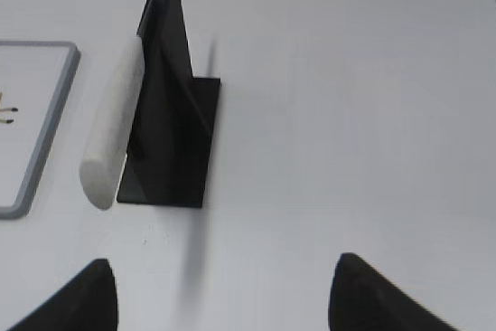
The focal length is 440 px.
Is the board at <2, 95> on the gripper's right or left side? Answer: left
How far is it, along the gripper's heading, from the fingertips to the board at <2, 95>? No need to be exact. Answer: roughly 38 cm
